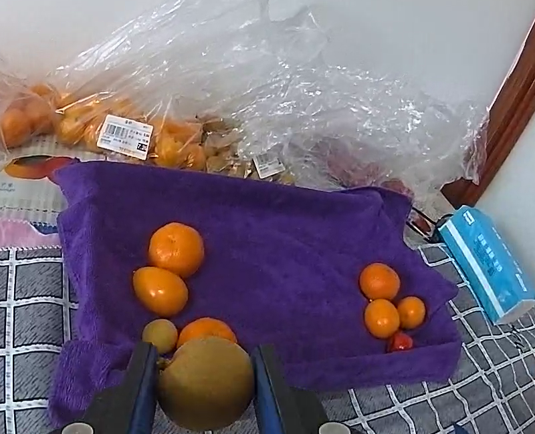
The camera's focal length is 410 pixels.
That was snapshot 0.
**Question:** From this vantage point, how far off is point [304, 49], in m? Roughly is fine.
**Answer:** 0.47 m

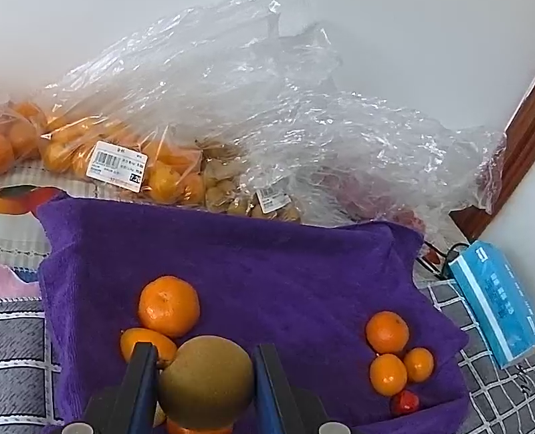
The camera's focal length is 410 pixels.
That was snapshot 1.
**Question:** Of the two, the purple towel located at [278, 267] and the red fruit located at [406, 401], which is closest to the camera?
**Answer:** the red fruit

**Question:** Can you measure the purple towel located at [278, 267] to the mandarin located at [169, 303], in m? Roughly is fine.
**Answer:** 0.14 m

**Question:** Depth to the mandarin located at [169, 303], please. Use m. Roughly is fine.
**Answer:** 0.26 m

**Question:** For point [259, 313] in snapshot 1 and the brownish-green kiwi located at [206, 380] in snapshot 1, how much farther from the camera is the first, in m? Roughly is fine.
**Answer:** 0.23 m

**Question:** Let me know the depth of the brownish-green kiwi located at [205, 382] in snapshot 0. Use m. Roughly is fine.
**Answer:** 0.10 m

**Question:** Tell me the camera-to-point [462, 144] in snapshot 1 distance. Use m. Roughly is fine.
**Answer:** 0.34 m

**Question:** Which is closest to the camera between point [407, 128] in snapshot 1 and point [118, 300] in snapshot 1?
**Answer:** point [118, 300] in snapshot 1

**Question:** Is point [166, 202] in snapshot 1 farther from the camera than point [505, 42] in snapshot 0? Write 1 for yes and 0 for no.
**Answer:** 0

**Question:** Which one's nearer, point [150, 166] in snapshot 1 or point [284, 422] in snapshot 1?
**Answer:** point [284, 422] in snapshot 1

